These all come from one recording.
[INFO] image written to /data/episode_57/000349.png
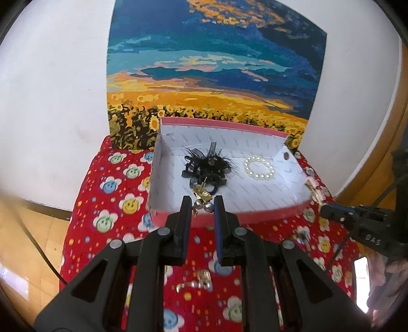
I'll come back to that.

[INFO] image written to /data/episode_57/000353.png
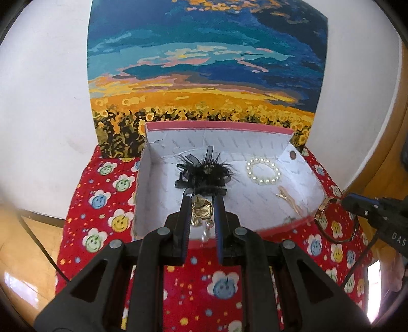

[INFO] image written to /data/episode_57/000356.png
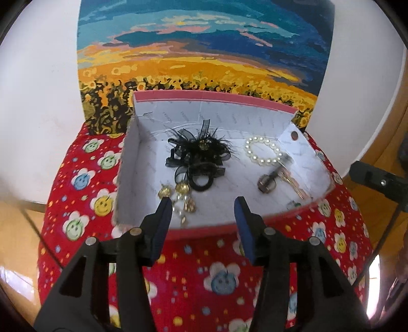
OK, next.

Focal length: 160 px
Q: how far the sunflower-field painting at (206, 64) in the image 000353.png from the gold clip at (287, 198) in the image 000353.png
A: 269 millimetres
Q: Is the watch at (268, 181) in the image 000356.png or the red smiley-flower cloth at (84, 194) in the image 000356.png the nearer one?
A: the red smiley-flower cloth
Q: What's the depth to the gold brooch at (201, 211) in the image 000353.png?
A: 133 millimetres
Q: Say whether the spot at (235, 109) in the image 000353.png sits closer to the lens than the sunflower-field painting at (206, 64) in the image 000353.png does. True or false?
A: false
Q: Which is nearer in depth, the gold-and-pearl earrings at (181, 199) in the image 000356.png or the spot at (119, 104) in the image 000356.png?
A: the gold-and-pearl earrings at (181, 199) in the image 000356.png
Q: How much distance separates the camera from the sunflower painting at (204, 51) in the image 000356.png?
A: 194 millimetres
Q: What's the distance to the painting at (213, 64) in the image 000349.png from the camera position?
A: 249 millimetres
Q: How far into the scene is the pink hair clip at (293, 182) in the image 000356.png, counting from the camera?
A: 227 millimetres
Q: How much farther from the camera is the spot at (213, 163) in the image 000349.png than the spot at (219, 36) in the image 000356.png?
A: 85 millimetres
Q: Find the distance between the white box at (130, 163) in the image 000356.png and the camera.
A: 179 millimetres
